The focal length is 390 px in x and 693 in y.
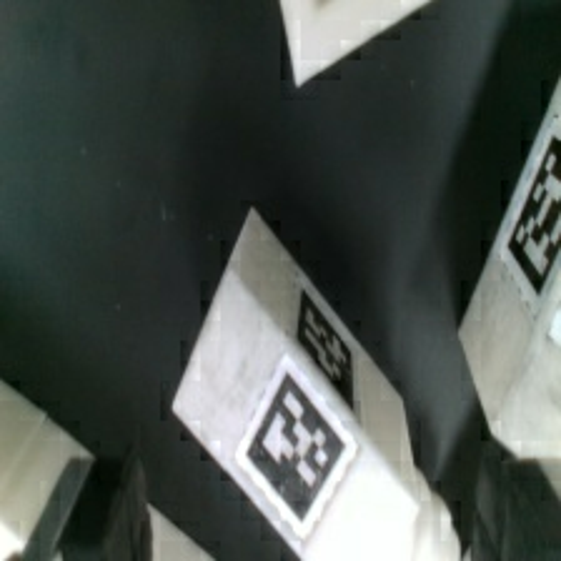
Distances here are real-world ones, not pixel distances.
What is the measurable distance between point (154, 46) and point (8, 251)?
0.07 meters

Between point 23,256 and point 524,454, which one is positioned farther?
point 23,256

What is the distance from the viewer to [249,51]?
11.4cm

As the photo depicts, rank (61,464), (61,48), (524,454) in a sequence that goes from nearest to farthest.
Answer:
(524,454) → (61,48) → (61,464)

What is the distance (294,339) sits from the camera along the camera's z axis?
102 mm

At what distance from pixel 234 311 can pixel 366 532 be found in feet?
0.17

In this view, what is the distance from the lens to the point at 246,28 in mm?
113

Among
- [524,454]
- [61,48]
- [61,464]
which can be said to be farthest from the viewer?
[61,464]

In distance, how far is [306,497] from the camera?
10.9 cm

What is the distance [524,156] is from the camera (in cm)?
11.2

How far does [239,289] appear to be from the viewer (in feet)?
0.32

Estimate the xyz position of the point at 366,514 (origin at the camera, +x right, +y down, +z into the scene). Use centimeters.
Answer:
(2.2, 3.6, 10.8)

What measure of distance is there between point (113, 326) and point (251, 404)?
6.2cm

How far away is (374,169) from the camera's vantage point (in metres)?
0.12

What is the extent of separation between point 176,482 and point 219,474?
0.056ft

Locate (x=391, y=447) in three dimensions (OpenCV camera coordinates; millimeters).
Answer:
(30, 27, 110)

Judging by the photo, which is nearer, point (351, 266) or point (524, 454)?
point (524, 454)

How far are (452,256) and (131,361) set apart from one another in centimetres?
10.9

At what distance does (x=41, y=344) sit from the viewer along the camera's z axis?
14.4 cm

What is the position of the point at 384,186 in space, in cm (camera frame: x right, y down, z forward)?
(3.0, -1.5, 11.9)

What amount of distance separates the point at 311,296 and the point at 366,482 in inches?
1.38

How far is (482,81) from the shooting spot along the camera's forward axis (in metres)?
0.11

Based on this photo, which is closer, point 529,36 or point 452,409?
point 529,36
